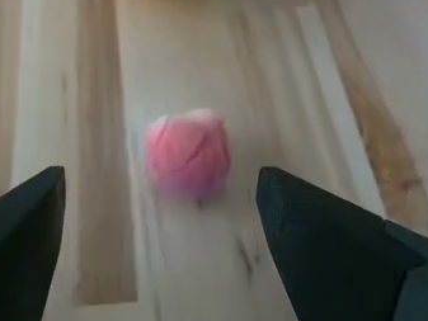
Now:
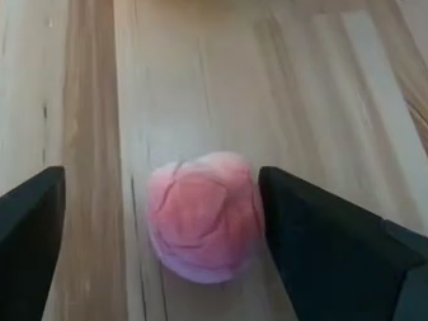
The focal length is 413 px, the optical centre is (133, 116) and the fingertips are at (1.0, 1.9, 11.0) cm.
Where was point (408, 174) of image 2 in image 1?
[338, 128]
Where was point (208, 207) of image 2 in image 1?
[191, 143]
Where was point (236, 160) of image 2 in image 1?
[212, 113]
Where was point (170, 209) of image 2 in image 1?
[164, 146]
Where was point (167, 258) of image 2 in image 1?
[160, 181]
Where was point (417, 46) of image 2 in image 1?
[351, 32]
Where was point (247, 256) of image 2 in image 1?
[218, 177]
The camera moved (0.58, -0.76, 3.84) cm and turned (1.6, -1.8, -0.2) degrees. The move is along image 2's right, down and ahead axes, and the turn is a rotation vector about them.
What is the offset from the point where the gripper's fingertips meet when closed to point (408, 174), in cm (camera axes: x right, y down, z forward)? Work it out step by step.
Same point in image 1: (338, 128)
Lens distortion: small
Without the rotation = (338, 128) rotated by (-1.6, 1.8, 0.2) degrees = (355, 141)
Parallax in x = 355 - 408 = -53 px
Pixels from centre = 355 - 133 = 222 px
Depth = (focal length * move right - pixels from centre * move ahead) / parallax = (413 * 0.58 - 222 * 3.84) / (-53) = (239.54 - 852.48) / (-53) = -612.94 / (-53) = 11.6 cm
Right of the camera = (x - centre x) * depth / focal length = (408 - 133) * 11.6 / 413 = 7.7 cm
Down from the camera = (y - centre y) * depth / focal length = (174 - 116) * 11.6 / 413 = 1.6 cm
Offset = (right, down, depth) - fingertips = (7.7, 1.6, 11.6) - (1.0, 1.9, 11.0) = (6.7, -0.3, 0.6) cm
Would closing now pinch that exact spot? no
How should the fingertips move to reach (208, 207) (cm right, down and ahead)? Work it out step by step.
Same point in image 1: (191, 143)
Lens distortion: small
Without the rotation = (191, 143) rotated by (-1.6, 1.8, 0.2) degrees = (204, 155)
Parallax in y = 155 - 207 = -52 px
Pixels from centre = 155 - 116 = 39 px
Depth = (focal length * move down - pixels from centre * move ahead) / parallax = (413 * (-0.76) - 39 * 3.84) / (-52) = (-313.88 - 149.76) / (-52) = -463.64 / (-52) = 8.9 cm
Right of the camera = (x - centre x) * depth / focal length = (208 - 133) * 8.9 / 413 = 1.6 cm
Down from the camera = (y - centre y) * depth / focal length = (207 - 116) * 8.9 / 413 = 2.0 cm
Offset = (right, down, depth) - fingertips = (1.6, 2.0, 8.9) - (1.0, 1.9, 11.0) = (0.6, 0.1, -2.1) cm
Would closing now pinch that exact spot? yes
